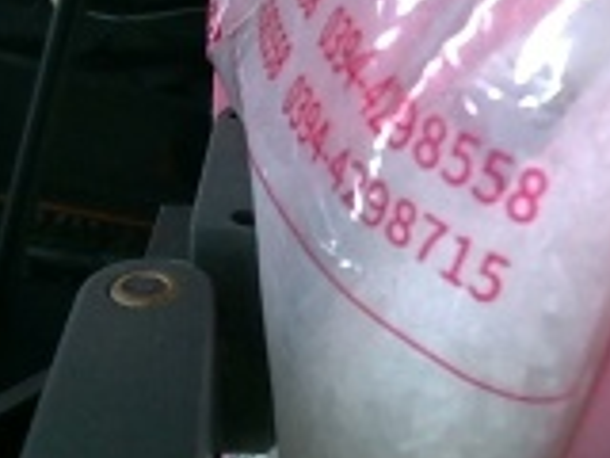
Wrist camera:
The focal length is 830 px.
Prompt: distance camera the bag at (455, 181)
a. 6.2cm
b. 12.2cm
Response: a.

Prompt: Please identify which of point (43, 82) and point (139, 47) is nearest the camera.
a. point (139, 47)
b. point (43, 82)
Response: b.

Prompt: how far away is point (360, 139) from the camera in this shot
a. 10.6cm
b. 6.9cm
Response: b.

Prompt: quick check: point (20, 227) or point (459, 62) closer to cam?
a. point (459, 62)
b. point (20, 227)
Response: a.

